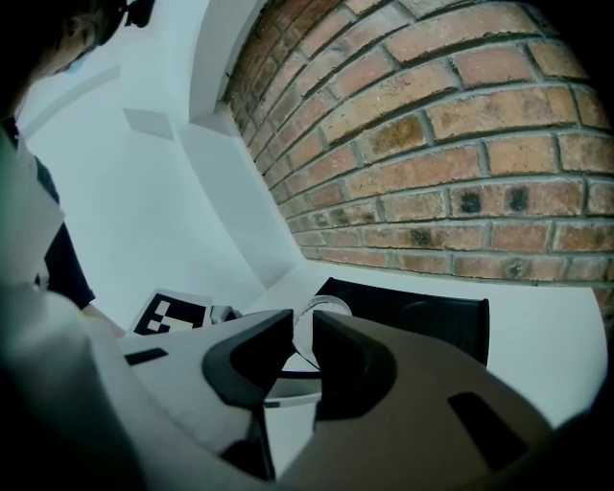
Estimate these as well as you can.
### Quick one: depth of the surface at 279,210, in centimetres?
51.6 centimetres

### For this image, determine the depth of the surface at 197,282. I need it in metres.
0.393 metres

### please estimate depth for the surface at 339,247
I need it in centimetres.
40.1 centimetres

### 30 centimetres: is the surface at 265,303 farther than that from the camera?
Yes

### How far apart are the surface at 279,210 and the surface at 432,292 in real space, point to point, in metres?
0.498 metres

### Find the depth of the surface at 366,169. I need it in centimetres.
22.9 centimetres

